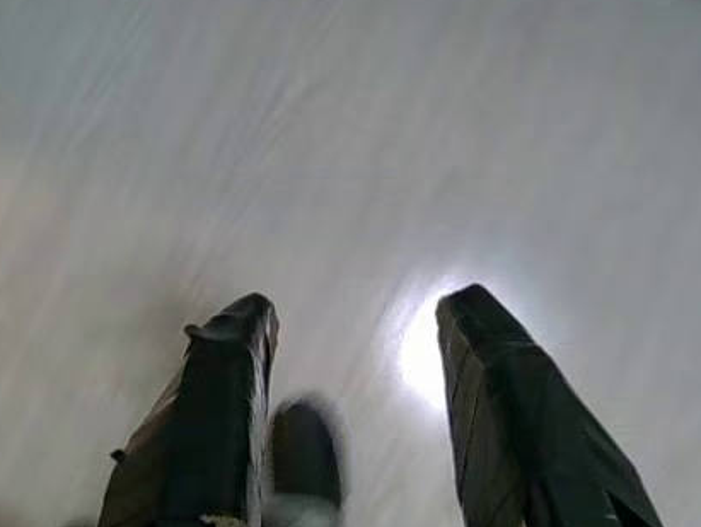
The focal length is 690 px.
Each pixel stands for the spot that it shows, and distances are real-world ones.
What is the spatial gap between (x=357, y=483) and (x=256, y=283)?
209 millimetres

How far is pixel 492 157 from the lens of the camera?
0.695m

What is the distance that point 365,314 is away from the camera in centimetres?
67.3

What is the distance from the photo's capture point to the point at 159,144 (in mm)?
690

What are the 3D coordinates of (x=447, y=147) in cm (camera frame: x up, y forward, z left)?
(11.4, 69.3, -9.4)

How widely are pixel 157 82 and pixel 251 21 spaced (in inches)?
4.56

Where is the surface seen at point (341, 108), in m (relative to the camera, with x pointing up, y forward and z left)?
(0.155, 0.693, 0.010)

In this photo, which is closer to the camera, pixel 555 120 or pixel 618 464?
pixel 618 464

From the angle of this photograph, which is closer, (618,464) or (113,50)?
(618,464)

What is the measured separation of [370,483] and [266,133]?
0.350m

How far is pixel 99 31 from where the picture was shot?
0.709 m

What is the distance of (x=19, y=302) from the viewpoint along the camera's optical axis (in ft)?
2.228

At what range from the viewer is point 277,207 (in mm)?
682

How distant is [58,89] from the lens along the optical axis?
0.700 m

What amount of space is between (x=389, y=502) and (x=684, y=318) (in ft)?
1.093

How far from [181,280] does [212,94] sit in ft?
0.629

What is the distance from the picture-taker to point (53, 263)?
68.2cm

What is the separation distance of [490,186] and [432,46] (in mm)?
153

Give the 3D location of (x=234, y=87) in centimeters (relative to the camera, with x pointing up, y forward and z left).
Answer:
(17.9, 69.6, 11.9)

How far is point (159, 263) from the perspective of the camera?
2.222ft

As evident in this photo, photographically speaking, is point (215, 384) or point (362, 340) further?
point (362, 340)
